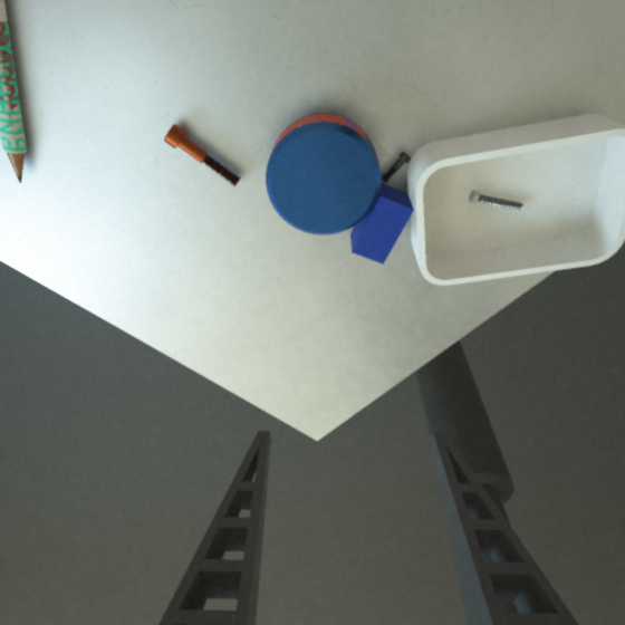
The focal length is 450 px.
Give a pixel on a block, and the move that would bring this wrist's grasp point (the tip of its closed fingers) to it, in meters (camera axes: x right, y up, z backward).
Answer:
[382, 224], offset (0.042, 0.106, -0.208)

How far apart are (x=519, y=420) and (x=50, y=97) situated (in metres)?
1.932

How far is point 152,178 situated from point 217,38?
11.7 cm

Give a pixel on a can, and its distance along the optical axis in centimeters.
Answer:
[323,174], 32.1 centimeters

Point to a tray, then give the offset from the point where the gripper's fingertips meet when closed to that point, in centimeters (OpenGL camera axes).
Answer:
(548,190), offset (17.7, 13.6, -21.9)

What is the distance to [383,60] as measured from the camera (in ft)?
1.012

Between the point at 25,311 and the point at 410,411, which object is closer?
the point at 25,311

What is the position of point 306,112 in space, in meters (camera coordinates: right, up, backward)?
(-0.005, 0.148, -0.329)

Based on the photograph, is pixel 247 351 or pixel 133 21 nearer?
pixel 133 21

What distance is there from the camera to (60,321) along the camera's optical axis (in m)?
1.595

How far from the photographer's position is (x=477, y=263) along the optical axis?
0.373m

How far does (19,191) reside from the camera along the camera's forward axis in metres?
0.372

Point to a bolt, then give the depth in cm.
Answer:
(396, 166), 34.4 cm

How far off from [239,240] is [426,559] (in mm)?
2718

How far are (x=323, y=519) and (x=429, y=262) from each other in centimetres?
225.1

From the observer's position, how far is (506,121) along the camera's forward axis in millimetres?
329

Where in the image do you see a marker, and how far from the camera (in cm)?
(10, 103), 31.9 cm

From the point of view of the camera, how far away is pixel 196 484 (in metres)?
2.175

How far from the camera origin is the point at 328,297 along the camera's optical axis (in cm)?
42.6

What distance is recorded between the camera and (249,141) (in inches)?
13.50

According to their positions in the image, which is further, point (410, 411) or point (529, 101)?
point (410, 411)

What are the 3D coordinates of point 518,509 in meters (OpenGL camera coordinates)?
(1.028, -0.983, -2.226)
